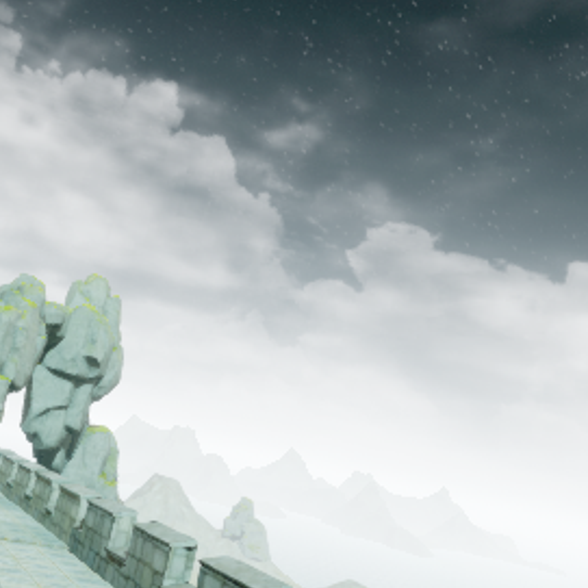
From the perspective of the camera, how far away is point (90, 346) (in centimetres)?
5329

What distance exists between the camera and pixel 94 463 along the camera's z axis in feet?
187

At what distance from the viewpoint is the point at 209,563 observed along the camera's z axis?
1422 cm

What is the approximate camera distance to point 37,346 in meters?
47.1

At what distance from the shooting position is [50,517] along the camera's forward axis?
76.6ft

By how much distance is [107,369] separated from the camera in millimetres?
55370

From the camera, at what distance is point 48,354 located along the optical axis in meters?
52.7

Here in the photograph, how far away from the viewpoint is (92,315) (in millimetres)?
54123
